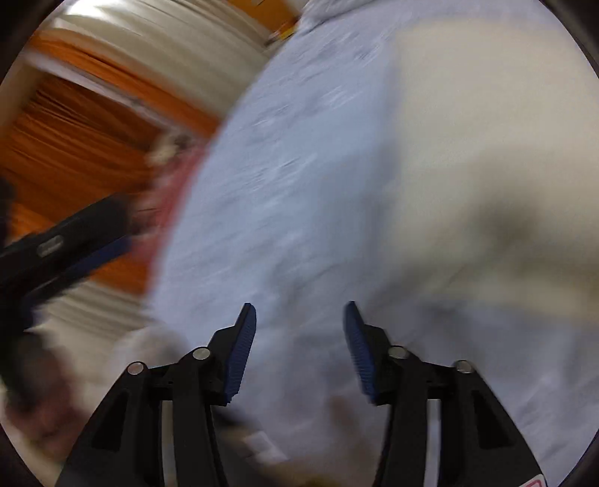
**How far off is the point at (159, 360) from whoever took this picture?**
The point at (159, 360) sits 27.5 cm from the camera.

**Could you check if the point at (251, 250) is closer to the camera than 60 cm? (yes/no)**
yes

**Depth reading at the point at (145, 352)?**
In camera coordinates, the point at (145, 352) has a depth of 28.3 cm.

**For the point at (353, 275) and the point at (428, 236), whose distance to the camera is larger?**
Comparing how far the point at (353, 275) and the point at (428, 236) are from the camera, the farther is the point at (353, 275).

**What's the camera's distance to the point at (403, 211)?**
The z-distance from the camera to the point at (403, 211) is 14.0 cm.

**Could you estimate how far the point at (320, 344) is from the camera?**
In this image, the depth of the point at (320, 344) is roughly 14.7 cm.

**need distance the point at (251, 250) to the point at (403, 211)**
A string stretched from the point at (251, 250) to the point at (403, 211) would measure 15.9 cm.

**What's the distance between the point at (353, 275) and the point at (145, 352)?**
The distance of the point at (353, 275) from the point at (145, 352) is about 34.2 cm.

